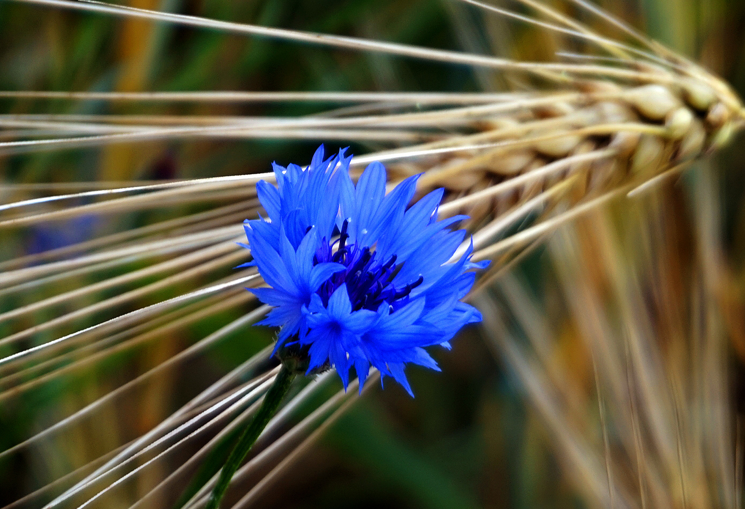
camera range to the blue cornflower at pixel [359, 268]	13.0 centimeters
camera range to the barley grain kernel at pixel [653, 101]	18.3 centimeters
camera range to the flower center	12.9 centimeters
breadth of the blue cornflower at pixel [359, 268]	3.0 centimeters
